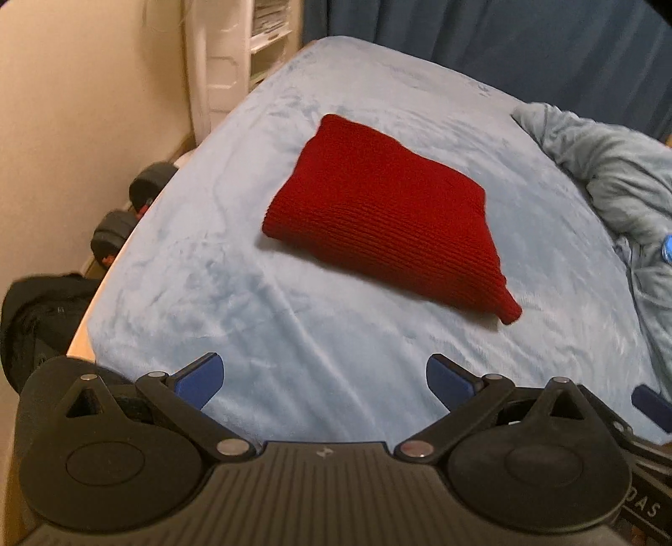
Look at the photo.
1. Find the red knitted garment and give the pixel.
(387, 219)
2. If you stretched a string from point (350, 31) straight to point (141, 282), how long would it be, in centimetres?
140.8 cm
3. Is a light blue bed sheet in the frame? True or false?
true
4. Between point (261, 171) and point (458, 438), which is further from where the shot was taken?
point (261, 171)
